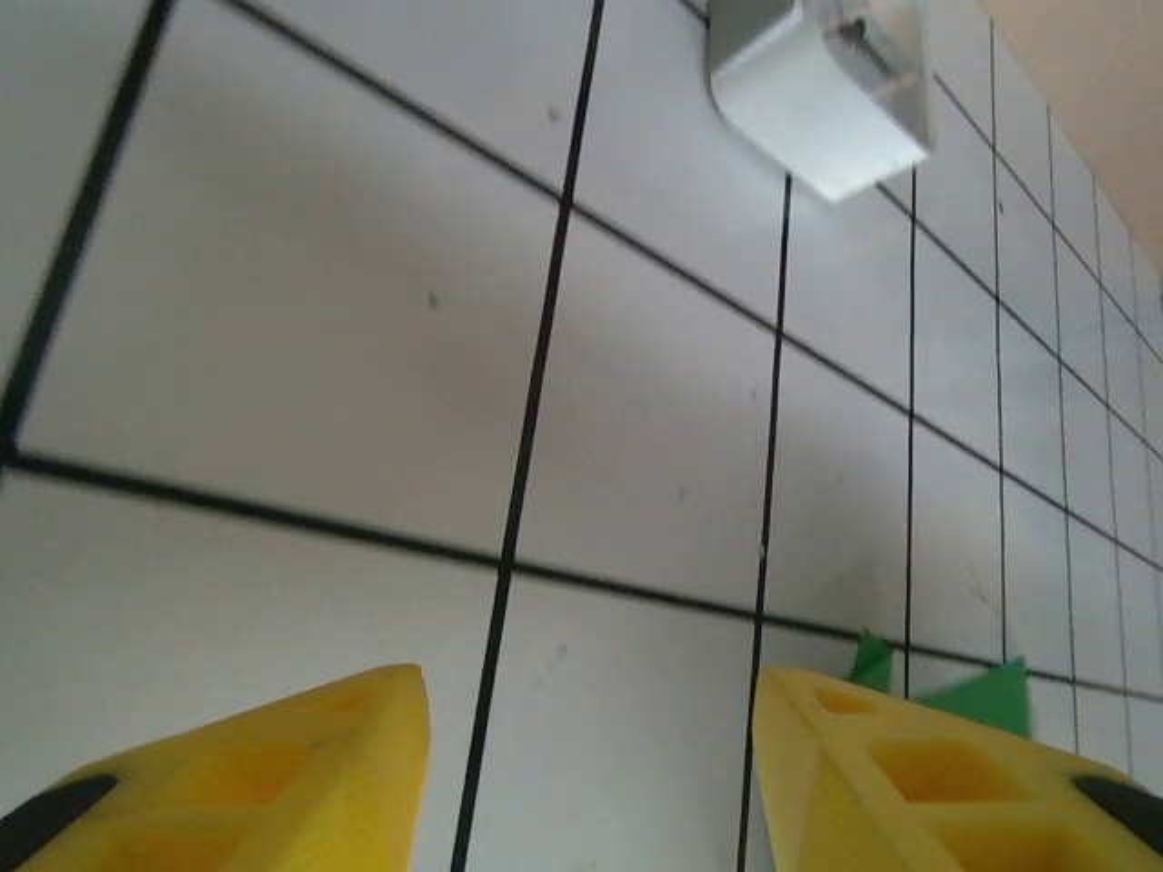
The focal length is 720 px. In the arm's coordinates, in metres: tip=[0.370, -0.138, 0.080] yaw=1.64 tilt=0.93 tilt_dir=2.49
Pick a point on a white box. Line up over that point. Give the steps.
White box: at (816, 91)
Spot straight below the gripper: (356, 657)
Gap right in the picture ≈ 0.135 m
Gap up in the picture ≈ 0.176 m
Picture right, in the arm's axes = (cos(yaw), sin(yaw)) = (cos(1.64), sin(1.64)) = (-0.069, 0.998)
Picture up, in the arm's axes = (-sin(yaw), cos(yaw)) = (-0.998, -0.069)
Move = gap right × picture right + gap up × picture up = 0.135 × (-0.069, 0.998) + 0.176 × (-0.998, -0.069) = (-0.185, 0.123) m
Target = tip + move = (0.370, -0.138) + (-0.185, 0.123) = (0.185, -0.015) m
Distance to move = √((-0.185)² + 0.123²) = 0.222 m
Lined up before moving (within 0.02 m)? 0.222 ≥ 0.02, so no
